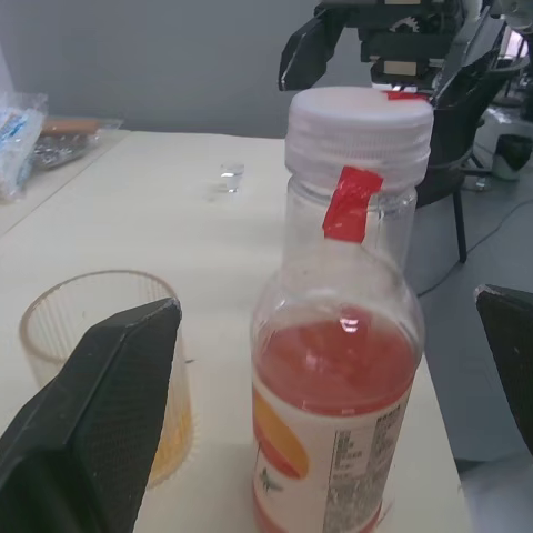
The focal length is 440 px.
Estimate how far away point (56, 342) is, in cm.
20.2
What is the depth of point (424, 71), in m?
0.238
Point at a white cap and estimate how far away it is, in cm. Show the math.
Pixel: (341, 127)
Opposite edges: (288, 135), (429, 140)
Span in the image = √((429 - 288)² + (140 - 135)²) = 141 px
Actual span ≈ 3.6 cm
Distance = focal length × actual span / span in the image = 440 × 3.6 / 141 = 11.2 cm
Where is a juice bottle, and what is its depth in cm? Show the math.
Pixel: (337, 324)
Opposite edges: (252, 350), (421, 350)
Span in the image = 421 - 252 = 169 px
Actual span ≈ 5.9 cm
Distance = focal length × actual span / span in the image = 440 × 5.9 / 169 = 15.4 cm
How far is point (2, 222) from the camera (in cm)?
45.7
